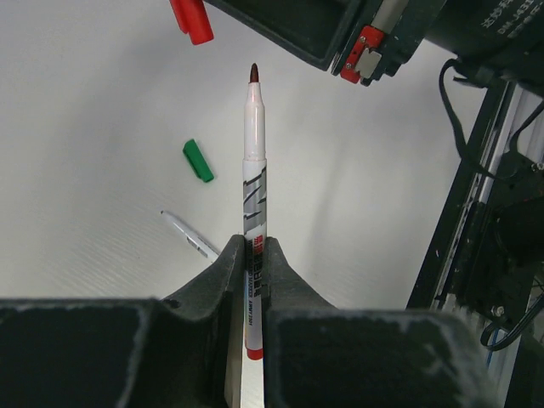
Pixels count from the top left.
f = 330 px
### Check if the point at (48, 81) is closer to camera than the point at (240, 241). True or false?
false

### What's the z-distance of the point at (62, 36) from the camera?
31.0 centimetres

### is the camera less than 20 centimetres away from the point at (396, 120)
True or false?
false

### What is the distance between the camera and the point at (141, 37)?
32.7 centimetres

### Tell me the distance from the camera to the point at (129, 195).
28.9 centimetres

### i need the depth for the point at (189, 151)
30.2 centimetres

